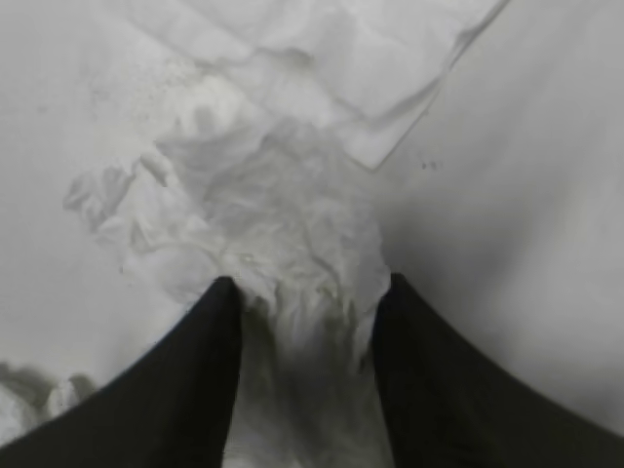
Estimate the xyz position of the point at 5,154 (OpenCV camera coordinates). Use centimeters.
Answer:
(-7.1, -1.4, 11.1)

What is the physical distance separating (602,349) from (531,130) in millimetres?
61

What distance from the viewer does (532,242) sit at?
118 mm

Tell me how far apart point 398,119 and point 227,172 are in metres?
0.04

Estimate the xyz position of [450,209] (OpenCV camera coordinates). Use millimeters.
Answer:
(33, -2, 116)

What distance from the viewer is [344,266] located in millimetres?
113

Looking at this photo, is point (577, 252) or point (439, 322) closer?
point (439, 322)

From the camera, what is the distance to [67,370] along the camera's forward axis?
11.9 cm

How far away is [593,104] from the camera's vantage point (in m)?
0.11

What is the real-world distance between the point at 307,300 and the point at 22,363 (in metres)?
0.07

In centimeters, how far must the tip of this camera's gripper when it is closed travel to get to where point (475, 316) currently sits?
4.2

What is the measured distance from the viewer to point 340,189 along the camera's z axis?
112mm

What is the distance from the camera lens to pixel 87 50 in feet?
0.34

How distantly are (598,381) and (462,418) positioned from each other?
0.09 m

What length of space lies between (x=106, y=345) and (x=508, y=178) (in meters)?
0.11

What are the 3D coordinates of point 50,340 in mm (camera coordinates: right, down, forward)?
(-65, 31, 120)

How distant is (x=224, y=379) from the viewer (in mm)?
101

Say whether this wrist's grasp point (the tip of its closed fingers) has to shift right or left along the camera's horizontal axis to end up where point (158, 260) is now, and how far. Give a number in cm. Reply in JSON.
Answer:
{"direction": "left", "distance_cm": 3.6}

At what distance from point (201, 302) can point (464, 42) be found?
8.2cm

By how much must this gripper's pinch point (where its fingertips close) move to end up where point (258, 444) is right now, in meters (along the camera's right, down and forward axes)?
(-0.013, 0.033, 0.003)

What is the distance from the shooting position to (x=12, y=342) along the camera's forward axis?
120 millimetres

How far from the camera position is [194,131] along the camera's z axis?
10.8 centimetres

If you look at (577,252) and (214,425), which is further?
(577,252)

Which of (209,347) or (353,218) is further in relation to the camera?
(353,218)

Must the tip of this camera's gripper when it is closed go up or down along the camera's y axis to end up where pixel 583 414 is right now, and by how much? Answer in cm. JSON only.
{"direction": "down", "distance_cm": 2.8}
